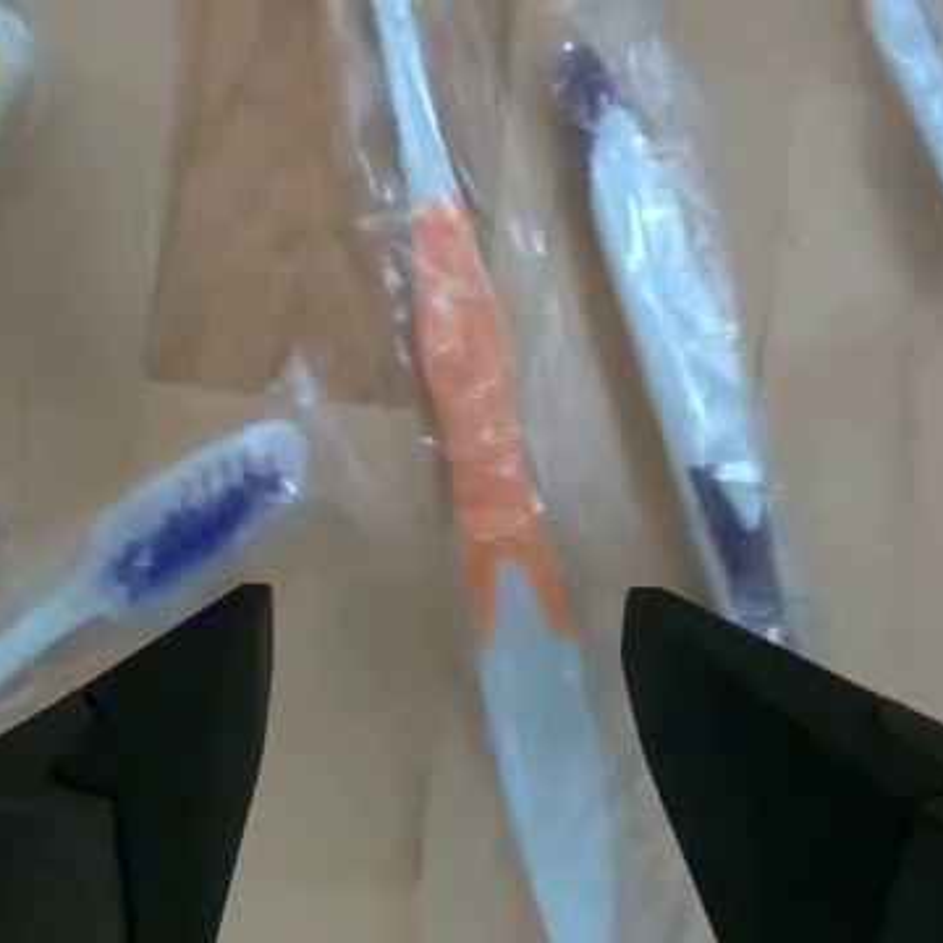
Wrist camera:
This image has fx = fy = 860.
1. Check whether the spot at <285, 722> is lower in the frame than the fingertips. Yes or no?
yes
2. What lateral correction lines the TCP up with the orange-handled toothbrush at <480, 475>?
right by 0.5 centimeters
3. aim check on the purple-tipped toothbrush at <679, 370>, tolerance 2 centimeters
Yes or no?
no
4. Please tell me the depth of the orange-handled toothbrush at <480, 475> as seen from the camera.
approx. 12.3 centimeters
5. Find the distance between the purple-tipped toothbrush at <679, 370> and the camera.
approx. 12.6 centimeters
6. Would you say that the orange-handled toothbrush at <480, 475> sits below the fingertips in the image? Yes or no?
no
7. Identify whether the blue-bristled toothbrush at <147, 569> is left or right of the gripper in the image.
left
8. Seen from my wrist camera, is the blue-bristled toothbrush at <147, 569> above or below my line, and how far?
up by 0.4 centimeters
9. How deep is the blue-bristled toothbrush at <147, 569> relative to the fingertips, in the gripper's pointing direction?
approx. 0.7 centimeters
